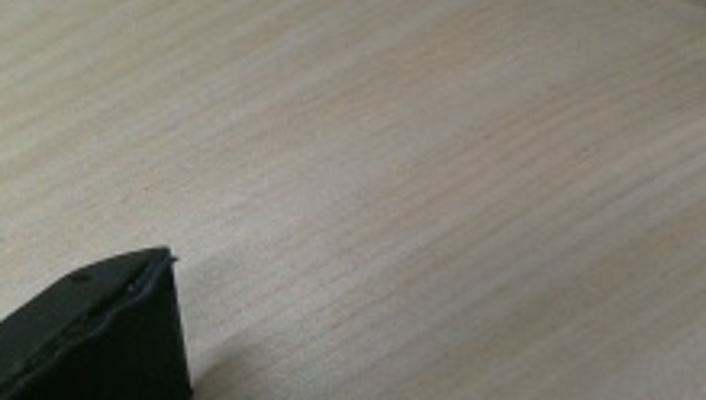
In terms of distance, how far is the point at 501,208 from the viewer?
11.1cm

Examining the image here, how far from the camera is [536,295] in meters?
0.103

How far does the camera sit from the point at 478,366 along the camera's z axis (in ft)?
0.325

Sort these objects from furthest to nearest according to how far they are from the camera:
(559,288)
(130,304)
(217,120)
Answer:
(217,120)
(559,288)
(130,304)

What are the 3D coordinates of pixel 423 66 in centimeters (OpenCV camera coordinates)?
(1.3, -2.4, 12.6)

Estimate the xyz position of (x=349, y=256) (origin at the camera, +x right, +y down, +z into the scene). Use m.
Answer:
(0.000, 0.009, 0.111)

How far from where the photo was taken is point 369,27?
13.2 cm

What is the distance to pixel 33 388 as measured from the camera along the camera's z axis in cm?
6.4

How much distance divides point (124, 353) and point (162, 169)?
5.2 centimetres

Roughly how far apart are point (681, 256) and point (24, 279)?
10.3 cm

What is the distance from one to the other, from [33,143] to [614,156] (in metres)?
0.099

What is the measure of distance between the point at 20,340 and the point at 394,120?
70mm

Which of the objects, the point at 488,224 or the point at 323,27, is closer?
the point at 488,224

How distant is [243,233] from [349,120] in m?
0.026

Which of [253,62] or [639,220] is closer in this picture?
[639,220]

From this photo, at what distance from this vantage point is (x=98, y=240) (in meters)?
0.118

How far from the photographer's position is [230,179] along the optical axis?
4.74 inches

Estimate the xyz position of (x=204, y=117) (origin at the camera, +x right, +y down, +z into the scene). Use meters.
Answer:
(-0.025, -0.014, 0.127)

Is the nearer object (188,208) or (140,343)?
(140,343)

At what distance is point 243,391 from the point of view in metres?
0.103

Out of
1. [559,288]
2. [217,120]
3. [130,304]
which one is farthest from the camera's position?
[217,120]

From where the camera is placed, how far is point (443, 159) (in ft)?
0.382

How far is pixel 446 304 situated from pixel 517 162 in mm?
28
